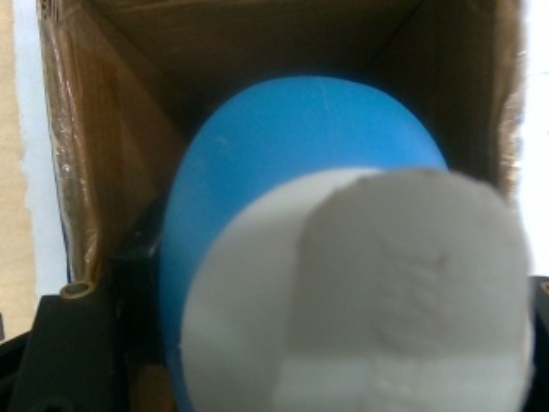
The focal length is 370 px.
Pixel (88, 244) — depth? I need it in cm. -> Roughly 7.9 centimetres
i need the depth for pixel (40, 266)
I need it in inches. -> Roughly 10.0 inches
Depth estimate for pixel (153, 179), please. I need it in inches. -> Roughly 5.2 inches
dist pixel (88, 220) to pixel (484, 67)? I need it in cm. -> Roughly 9.6 centimetres
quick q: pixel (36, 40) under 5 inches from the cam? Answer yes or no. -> No
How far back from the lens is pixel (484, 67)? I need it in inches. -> Roughly 3.3 inches
